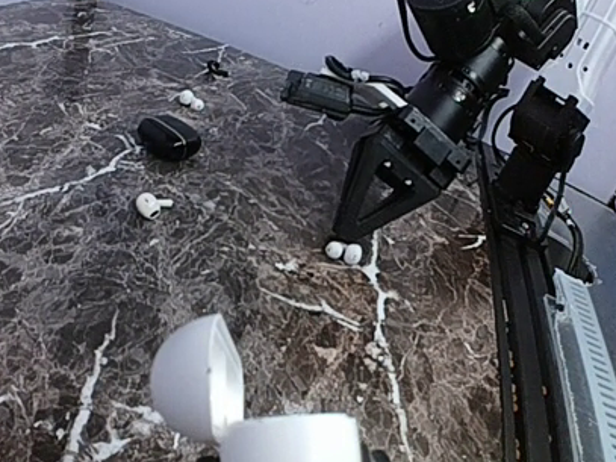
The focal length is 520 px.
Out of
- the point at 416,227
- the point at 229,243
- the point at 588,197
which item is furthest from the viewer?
the point at 588,197

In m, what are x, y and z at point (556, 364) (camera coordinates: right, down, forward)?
(0.199, 0.108, 0.377)

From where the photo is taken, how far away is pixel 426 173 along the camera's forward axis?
0.379 m

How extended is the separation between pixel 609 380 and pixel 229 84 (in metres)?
0.524

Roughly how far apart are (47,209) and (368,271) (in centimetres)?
23.6

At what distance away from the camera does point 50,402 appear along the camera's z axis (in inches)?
8.36

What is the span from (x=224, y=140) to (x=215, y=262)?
0.607ft

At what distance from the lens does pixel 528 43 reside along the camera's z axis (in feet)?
1.233

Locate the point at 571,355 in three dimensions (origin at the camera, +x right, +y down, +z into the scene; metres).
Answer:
(0.220, 0.105, 0.390)

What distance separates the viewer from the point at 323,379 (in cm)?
29.0

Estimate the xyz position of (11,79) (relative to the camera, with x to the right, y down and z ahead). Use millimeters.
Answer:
(-291, -146, 437)

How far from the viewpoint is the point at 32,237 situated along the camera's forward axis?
0.291m

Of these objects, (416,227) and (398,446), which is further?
(416,227)

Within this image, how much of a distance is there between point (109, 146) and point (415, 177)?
24.8cm

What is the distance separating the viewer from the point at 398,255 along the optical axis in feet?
1.406

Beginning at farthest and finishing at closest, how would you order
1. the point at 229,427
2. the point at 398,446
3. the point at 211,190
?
the point at 211,190 → the point at 398,446 → the point at 229,427

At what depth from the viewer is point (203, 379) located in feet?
0.264

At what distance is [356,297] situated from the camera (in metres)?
0.363

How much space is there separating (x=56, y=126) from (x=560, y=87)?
0.519 meters

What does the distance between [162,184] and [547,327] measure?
0.341 metres

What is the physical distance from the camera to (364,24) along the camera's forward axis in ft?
2.518

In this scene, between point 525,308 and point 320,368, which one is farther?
point 525,308

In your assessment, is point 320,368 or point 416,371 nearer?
point 320,368
